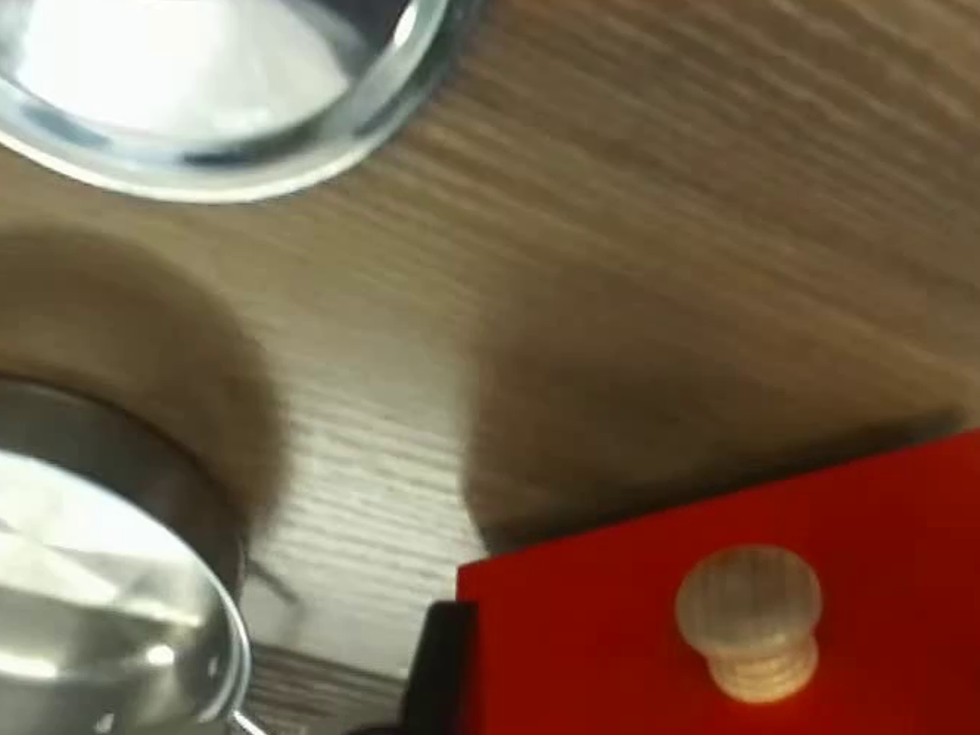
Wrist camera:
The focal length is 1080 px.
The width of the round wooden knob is 2.3 centimetres.
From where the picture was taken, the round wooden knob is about 17.7 centimetres away.
